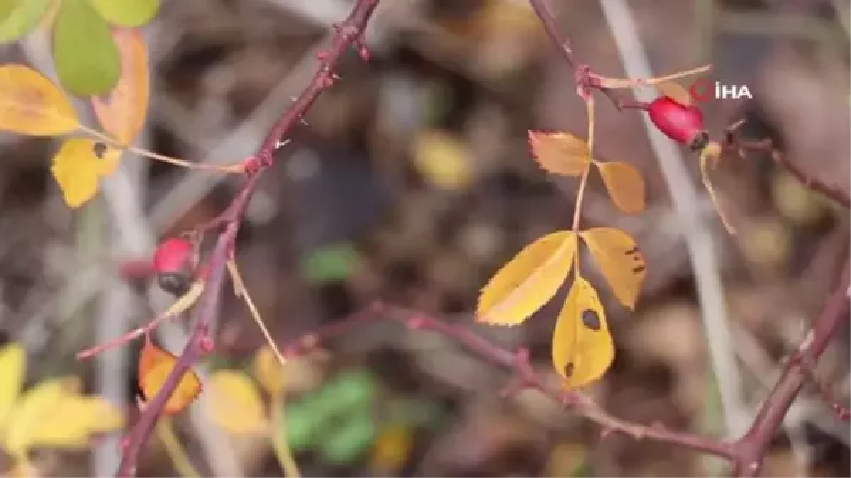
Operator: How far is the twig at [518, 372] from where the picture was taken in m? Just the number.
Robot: 0.449
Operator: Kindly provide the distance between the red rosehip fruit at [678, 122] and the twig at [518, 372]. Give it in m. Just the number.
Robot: 0.123
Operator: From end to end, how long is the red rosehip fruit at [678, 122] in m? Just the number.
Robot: 0.014
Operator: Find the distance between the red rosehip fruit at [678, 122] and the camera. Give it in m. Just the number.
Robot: 0.345
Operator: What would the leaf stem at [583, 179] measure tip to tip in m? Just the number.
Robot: 0.038
